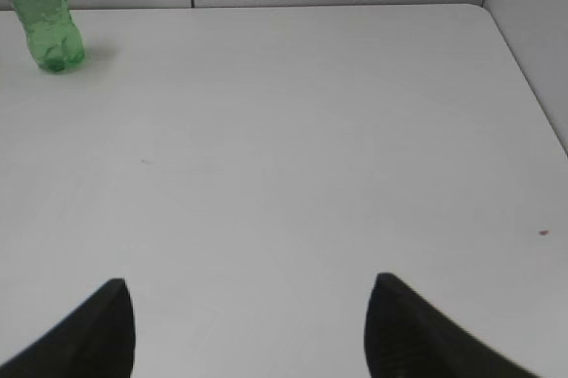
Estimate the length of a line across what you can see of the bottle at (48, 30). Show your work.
Physical size ≈ 5.3 cm
Endpoints: (26, 39), (73, 21)
Size in the image = √((73 − 26)² + (39 − 21)²) = 50 px
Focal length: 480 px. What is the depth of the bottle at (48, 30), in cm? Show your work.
Distance = focal length × physical size / size in the image = 480 × 5.3 / 50 = 50.9 cm
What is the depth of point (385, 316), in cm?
10.9
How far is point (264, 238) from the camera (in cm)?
41.1
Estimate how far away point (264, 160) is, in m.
0.466
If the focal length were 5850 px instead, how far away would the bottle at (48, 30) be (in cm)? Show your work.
Distance = focal length × physical size / size in the image = 5850 × 5.3 / 50 = 620.1 cm
